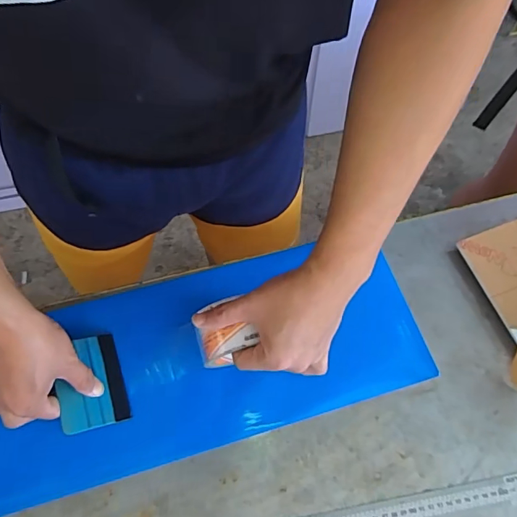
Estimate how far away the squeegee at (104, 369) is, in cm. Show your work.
Endpoints: (76, 338), (98, 428)
Physical span ≈ 9.9 cm
Span in pixels = √((98 − 76)² + (428 − 338)²) = 93 px
Focal length ≈ 450 px
Depth = focal length × physical span ÷ span in pixels = 450 × 9.9 ÷ 93 = 47.9 cm
